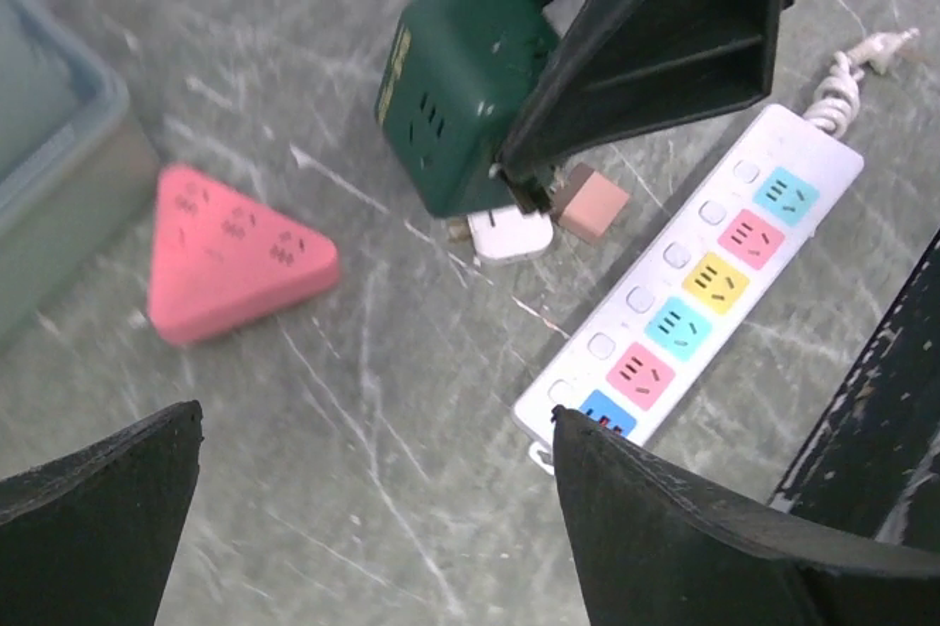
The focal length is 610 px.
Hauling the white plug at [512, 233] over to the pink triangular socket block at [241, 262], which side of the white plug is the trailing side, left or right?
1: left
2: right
2: right
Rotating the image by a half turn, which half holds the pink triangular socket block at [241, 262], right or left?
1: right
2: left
1: right
